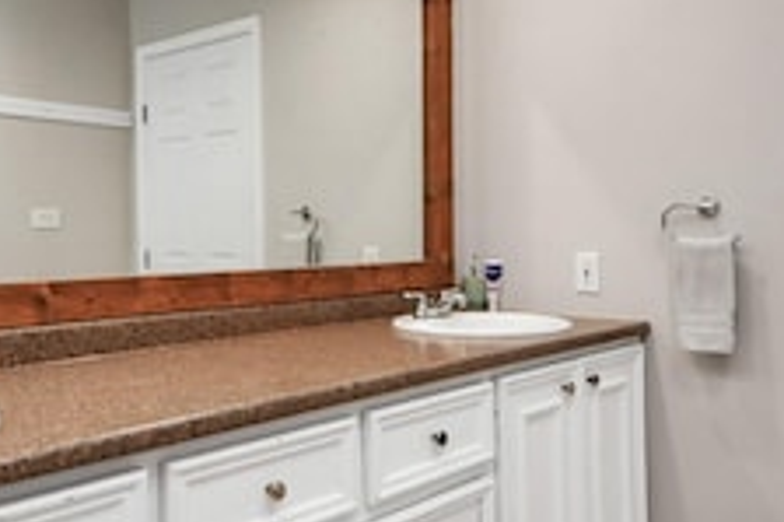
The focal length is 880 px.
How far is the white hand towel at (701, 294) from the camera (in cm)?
223.0
